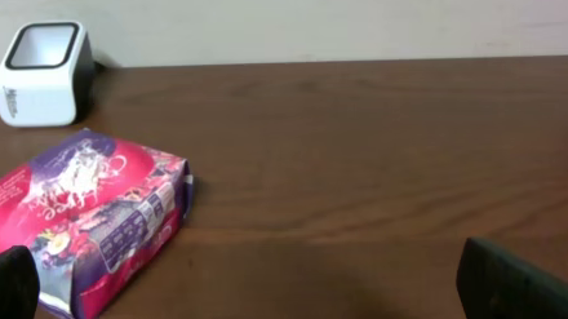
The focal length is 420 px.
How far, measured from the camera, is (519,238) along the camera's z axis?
33.6cm

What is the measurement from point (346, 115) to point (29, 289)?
41.8 centimetres

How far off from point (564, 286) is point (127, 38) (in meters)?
0.568

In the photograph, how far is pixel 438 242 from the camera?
32.9cm

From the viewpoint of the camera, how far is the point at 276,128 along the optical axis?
45.4 centimetres

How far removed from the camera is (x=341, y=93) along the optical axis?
52.2 cm

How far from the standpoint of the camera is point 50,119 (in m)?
0.435

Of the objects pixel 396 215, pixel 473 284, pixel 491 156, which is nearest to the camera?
pixel 473 284

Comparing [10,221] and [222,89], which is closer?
[10,221]

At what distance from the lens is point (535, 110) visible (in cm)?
49.6

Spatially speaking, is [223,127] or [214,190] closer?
[214,190]

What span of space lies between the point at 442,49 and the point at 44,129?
523mm

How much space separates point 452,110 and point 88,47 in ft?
1.451

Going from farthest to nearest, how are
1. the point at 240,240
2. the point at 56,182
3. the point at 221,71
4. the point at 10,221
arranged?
the point at 221,71, the point at 240,240, the point at 56,182, the point at 10,221

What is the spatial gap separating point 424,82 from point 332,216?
286mm

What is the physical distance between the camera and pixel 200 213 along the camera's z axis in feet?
1.128

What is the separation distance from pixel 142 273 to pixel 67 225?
0.212ft

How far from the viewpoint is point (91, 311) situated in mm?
253

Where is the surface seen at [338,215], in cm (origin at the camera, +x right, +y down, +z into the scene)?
(4.3, 4.4, 34.9)

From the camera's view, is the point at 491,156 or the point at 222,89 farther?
the point at 222,89

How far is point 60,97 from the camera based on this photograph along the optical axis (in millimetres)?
423

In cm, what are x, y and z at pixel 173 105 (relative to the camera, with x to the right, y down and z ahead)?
(-13.3, -6.5, 49.0)

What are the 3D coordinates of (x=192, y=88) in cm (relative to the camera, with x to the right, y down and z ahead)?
(-11.7, -9.1, 52.6)
